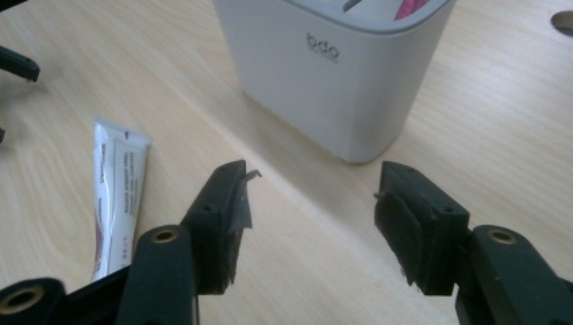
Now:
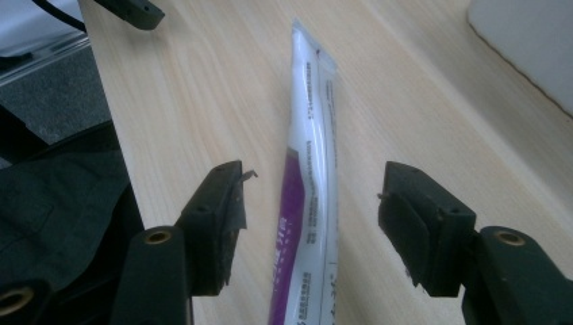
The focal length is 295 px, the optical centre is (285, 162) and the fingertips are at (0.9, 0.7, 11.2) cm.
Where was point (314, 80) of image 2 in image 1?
[108, 155]
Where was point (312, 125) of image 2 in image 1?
[105, 187]
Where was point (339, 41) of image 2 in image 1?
[155, 121]
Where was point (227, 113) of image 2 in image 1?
[65, 194]
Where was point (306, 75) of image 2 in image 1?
[101, 152]
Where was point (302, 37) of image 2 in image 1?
[101, 127]
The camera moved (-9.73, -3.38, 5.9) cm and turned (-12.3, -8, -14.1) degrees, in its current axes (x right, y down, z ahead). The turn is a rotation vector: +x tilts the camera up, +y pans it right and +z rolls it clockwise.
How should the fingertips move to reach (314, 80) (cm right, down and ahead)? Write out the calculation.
In image 1: (108, 155)
Lens distortion: small
Without the rotation = (108, 155) rotated by (12.3, 8, 14.1) degrees = (168, 56)
Shift in x = 168 - 314 = -146 px
Pixels from centre = 168 - 285 = -117 px
Depth = (focal length * move right - pixels from centre * move ahead) / shift = (295 * (-9.73) - (-117) * 5.9) / (-146) = (-2870.35 - (-690.3)) / (-146) = -2180.05 / (-146) = 14.9 cm
Right of the camera = (x - centre x) * depth / focal length = (314 - 285) * 14.9 / 295 = 1.5 cm
Down from the camera = (y - centre y) * depth / focal length = (80 - 162) * 14.9 / 295 = -4.1 cm
From the fingertips = (right, down, depth) - fingertips = (1.5, -4.1, 14.9) - (0.9, 0.7, 11.2) = (0.6, -4.8, 3.7) cm
Between the fingers? no
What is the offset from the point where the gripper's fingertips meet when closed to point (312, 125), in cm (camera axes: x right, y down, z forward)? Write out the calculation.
In image 1: (105, 187)
Lens distortion: small
Without the rotation = (105, 187) rotated by (12.3, 8, 14.1) degrees = (161, 87)
Shift in x = 161 - 312 = -151 px
Pixels from centre = 161 - 285 = -124 px
Depth = (focal length * move right - pixels from centre * move ahead) / shift = (295 * (-9.73) - (-124) * 5.9) / (-151) = (-2870.35 - (-731.6)) / (-151) = -2138.75 / (-151) = 14.2 cm
Right of the camera = (x - centre x) * depth / focal length = (312 - 285) * 14.2 / 295 = 1.3 cm
Down from the camera = (y - centre y) * depth / focal length = (125 - 162) * 14.2 / 295 = -1.8 cm
From the fingertips = (right, down, depth) - fingertips = (1.3, -1.8, 14.2) - (0.9, 0.7, 11.2) = (0.4, -2.5, 3.0) cm
Between the fingers? no
